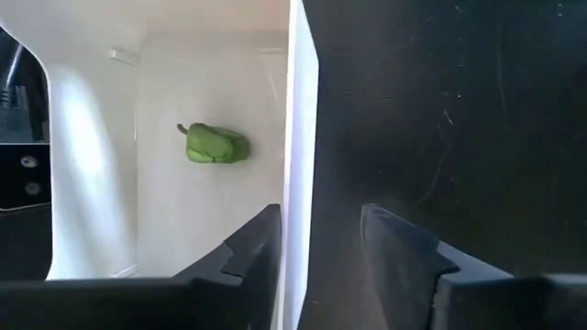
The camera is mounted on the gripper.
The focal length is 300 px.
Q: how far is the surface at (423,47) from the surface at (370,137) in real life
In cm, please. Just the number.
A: 5.6
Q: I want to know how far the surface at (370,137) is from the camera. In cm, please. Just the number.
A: 17.1
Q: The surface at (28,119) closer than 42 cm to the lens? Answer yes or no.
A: yes
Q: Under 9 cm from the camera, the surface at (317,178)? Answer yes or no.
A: no
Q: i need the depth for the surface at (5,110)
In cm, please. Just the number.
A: 19.6
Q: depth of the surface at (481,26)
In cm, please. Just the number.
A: 15.3
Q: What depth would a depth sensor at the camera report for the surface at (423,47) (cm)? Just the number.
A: 16.1
